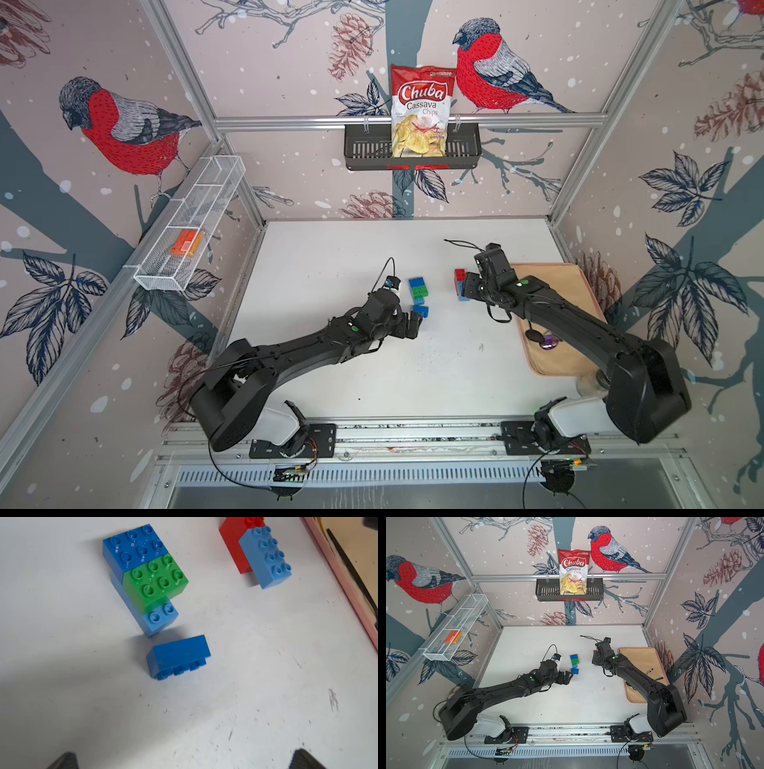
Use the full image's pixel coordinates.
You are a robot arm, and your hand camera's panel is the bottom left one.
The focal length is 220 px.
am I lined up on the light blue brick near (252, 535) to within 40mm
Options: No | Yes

No

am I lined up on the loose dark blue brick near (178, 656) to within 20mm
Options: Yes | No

Yes

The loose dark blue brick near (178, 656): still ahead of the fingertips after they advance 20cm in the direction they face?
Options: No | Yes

No

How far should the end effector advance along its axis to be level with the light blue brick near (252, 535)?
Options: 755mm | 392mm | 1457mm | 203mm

203mm

